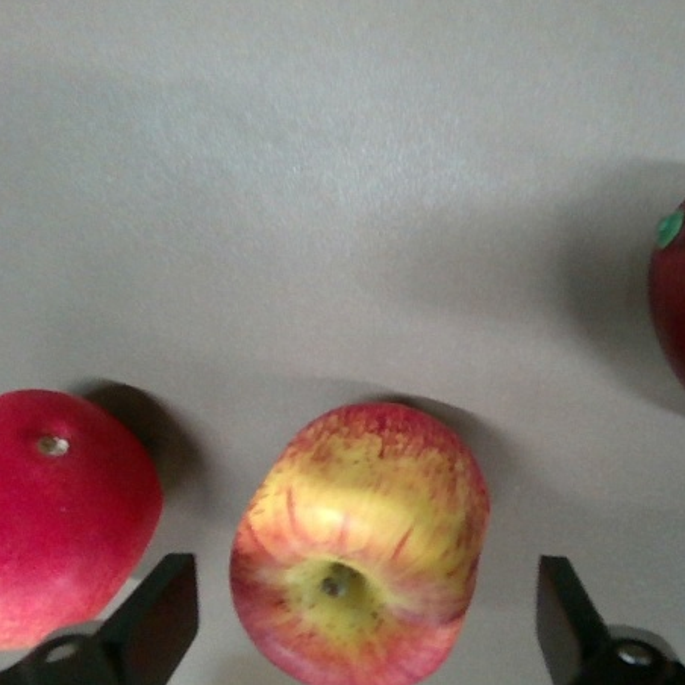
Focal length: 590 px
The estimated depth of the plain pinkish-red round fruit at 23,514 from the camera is 16 centimeters.
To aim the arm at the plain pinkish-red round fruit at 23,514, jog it 9 centimeters left and 2 centimeters up.
